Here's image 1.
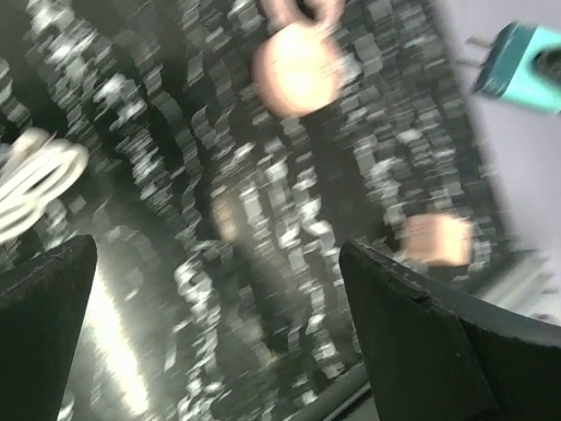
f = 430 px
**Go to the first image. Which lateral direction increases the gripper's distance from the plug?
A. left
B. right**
A

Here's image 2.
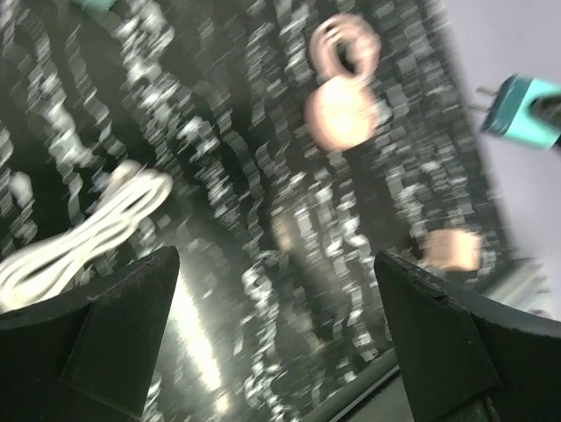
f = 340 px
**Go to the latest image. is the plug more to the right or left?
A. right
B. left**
A

